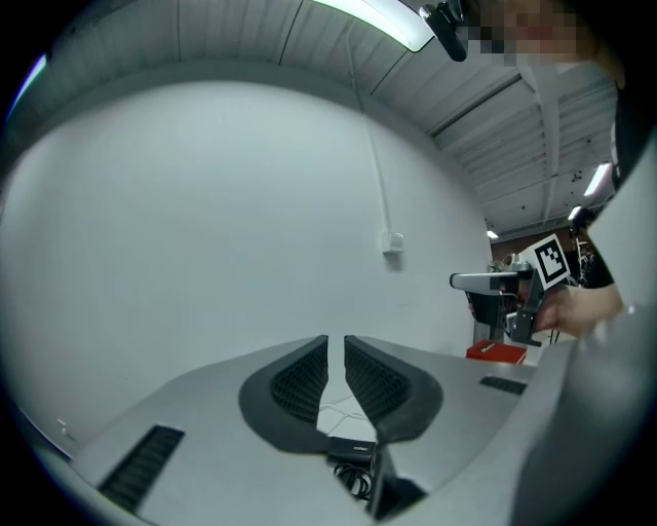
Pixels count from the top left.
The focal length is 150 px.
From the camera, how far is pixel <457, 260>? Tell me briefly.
Pixel <457, 260> has a depth from the camera of 35.0 inches.
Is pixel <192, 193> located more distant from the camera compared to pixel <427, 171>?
no
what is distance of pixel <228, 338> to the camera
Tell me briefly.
From the lens, pixel <228, 338> is about 13.8 inches away.
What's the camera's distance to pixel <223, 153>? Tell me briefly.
Pixel <223, 153> is at a depth of 15.5 inches.
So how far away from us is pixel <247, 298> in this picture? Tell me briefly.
Judging by eye, pixel <247, 298> is 15.3 inches from the camera.
